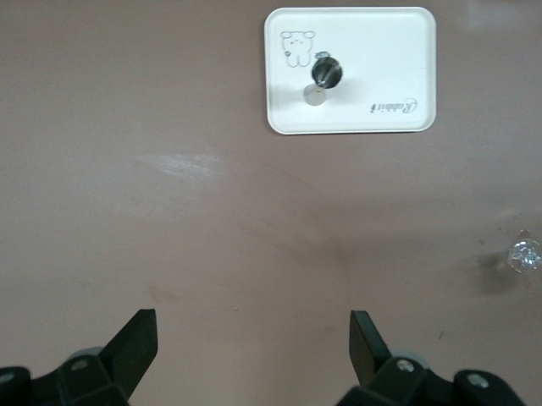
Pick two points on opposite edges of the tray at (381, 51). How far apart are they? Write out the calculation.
Physical size ≈ 31.4 cm
Opposite edges: (265, 71), (436, 69)
Apparent size = √((436 − 265)² + (71 − 69)²) = 171 px
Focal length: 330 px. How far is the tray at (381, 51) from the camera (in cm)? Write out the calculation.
Distance from the camera = focal length × physical size ÷ apparent size = 330 × 31.4 ÷ 171 = 60.6 cm
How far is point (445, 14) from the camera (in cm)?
59.3
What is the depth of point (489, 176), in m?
0.621
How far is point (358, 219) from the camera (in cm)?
61.5
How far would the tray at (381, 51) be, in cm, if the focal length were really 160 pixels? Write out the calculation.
Distance from the camera = focal length × physical size ÷ apparent size = 160 × 31.4 ÷ 171 = 29.4 cm
